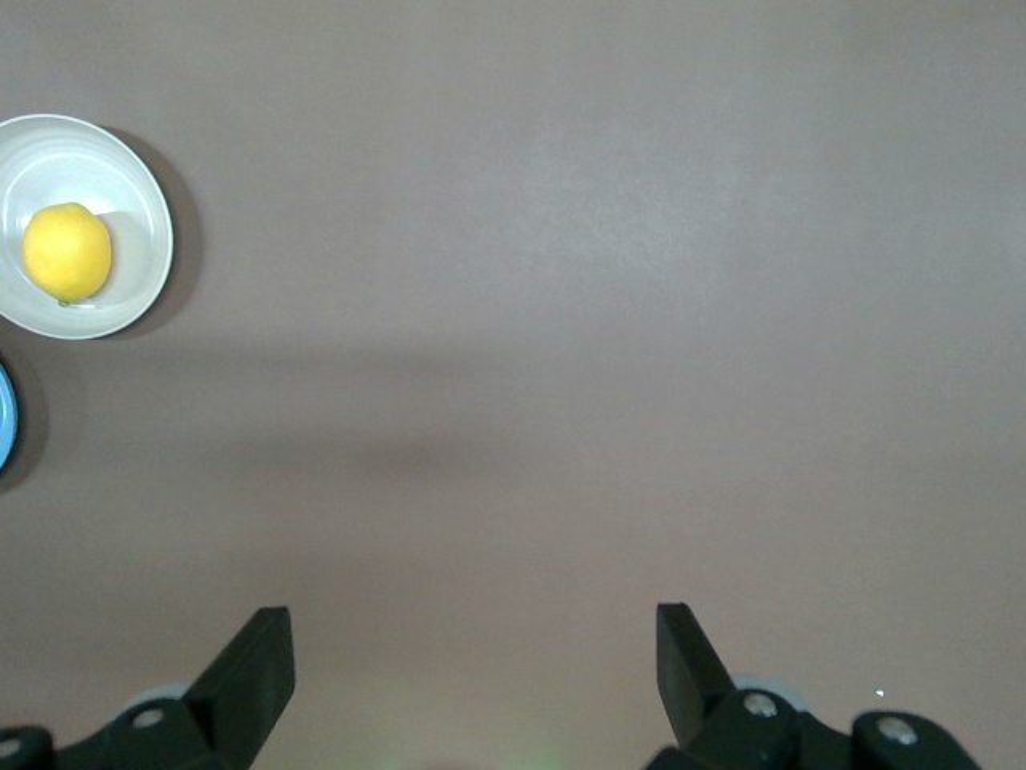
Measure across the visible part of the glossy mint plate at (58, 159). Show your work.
Actual span ≈ 19.1 cm
Edge pixels: (86, 122), (86, 337)
Span in pixels = 337 − 122 = 215 px
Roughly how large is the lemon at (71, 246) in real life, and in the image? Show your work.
Actual span ≈ 7.4 cm
Edge pixels: (35, 282), (99, 219)
Span in pixels = √((99 − 35)² + (282 − 219)²) = 90 px
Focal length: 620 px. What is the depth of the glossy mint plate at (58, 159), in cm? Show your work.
Depth = focal length × actual span / span in pixels = 620 × 19.1 / 215 = 55.1 cm
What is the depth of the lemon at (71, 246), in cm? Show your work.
Depth = focal length × actual span / span in pixels = 620 × 7.4 / 90 = 51.0 cm
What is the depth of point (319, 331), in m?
0.596
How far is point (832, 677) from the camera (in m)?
0.670
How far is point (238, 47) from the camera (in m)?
0.552
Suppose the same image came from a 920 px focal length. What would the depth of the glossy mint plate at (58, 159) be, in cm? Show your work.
Depth = focal length × actual span / span in pixels = 920 × 19.1 / 215 = 81.7 cm
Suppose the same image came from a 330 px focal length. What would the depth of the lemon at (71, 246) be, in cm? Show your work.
Depth = focal length × actual span / span in pixels = 330 × 7.4 / 90 = 27.1 cm
